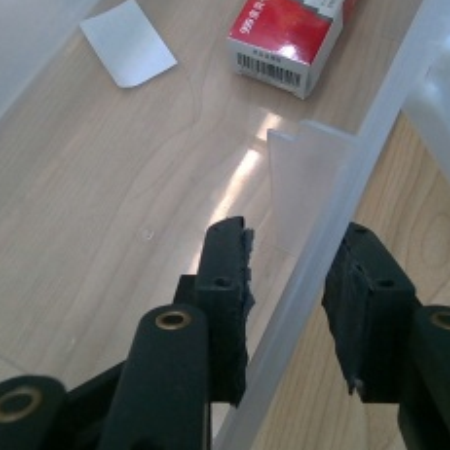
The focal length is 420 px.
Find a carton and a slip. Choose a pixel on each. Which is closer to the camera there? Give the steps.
Carton: pixel (285, 34), depth ~ 18.1 cm
Slip: pixel (127, 41), depth ~ 21.8 cm
Compare the depths: 18.1 < 21.8
Closer: carton
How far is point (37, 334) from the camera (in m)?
0.172
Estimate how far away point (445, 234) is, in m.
0.175
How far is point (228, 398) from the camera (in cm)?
7.8
